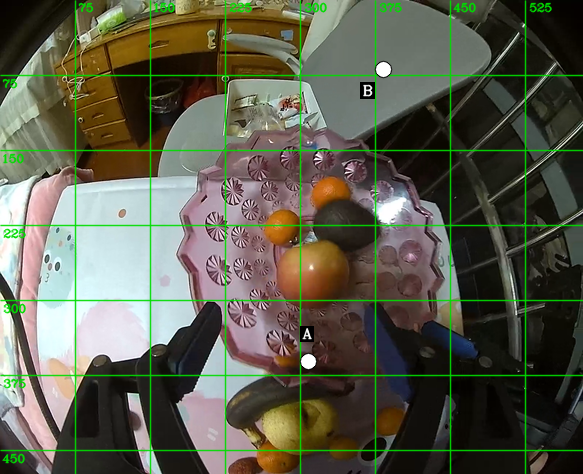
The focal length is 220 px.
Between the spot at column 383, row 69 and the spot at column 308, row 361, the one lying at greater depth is the spot at column 383, row 69.
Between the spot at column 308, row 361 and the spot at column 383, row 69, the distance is 46.9 centimetres.
